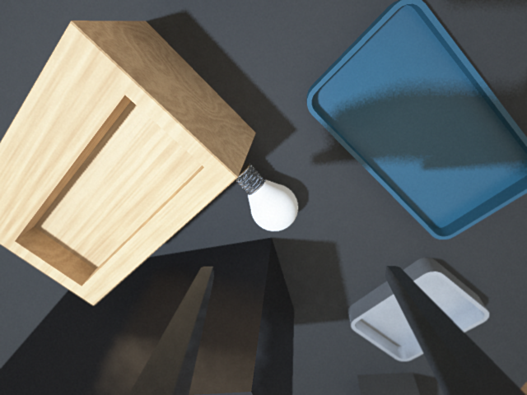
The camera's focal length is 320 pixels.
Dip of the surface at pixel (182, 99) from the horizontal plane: 90 deg
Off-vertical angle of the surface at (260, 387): 0 deg
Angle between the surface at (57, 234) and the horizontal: 0 deg
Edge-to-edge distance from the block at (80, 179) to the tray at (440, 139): 2.9 centimeters
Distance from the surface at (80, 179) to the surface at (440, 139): 16.6 centimeters
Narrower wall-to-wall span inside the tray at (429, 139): 5.5 centimeters
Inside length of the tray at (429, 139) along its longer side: 10.5 centimeters
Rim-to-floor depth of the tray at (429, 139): 0.8 centimeters
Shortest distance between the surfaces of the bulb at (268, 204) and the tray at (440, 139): 3.5 centimeters
